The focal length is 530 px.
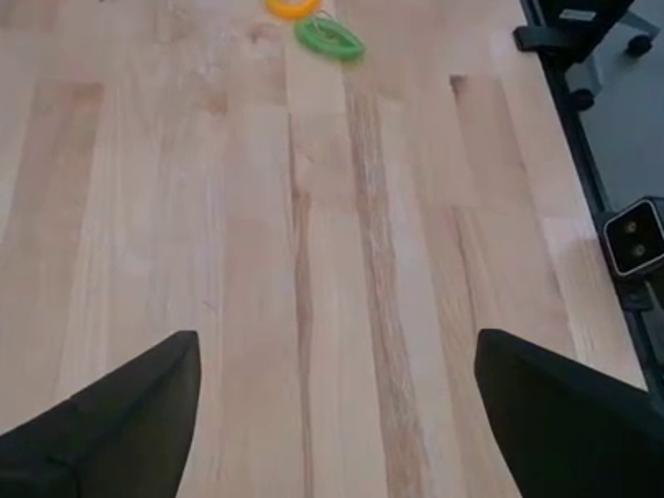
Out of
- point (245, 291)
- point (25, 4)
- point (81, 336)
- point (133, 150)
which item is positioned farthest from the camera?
point (25, 4)

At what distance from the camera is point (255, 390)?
30.8 centimetres

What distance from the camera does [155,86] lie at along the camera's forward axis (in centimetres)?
39.3

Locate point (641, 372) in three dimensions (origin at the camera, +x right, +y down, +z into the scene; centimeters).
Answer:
(20.3, 8.1, 36.8)

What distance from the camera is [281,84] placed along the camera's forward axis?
1.374 feet

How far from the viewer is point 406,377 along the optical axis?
0.332 m

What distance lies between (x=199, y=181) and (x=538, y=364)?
30.9 centimetres

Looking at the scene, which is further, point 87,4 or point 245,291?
point 87,4

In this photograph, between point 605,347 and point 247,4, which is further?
point 247,4

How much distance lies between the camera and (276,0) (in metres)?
0.459

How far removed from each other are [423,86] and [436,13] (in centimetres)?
9.5

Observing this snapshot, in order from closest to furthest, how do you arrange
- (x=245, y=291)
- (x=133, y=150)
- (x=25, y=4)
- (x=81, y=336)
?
(x=81, y=336) → (x=245, y=291) → (x=133, y=150) → (x=25, y=4)

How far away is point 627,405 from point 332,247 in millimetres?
292

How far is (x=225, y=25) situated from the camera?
0.436 metres

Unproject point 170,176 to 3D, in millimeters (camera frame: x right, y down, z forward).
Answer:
(-112, -50, 360)

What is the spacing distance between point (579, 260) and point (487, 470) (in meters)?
0.171

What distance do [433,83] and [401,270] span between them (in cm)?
18.0

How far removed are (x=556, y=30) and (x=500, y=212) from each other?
216 mm

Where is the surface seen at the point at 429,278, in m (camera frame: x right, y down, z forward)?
(0.065, 0.020, 0.366)

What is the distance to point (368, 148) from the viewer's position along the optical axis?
1.334ft

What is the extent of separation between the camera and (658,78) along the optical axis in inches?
73.98

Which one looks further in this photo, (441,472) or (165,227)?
(165,227)

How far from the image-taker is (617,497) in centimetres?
7.0
